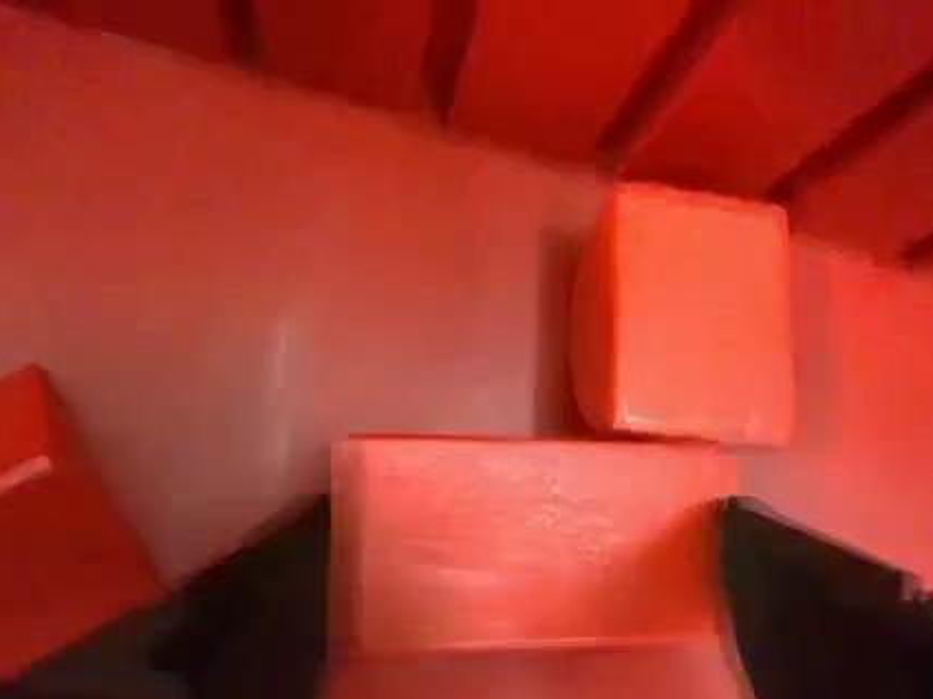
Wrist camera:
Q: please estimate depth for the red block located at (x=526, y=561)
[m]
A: 0.094 m.
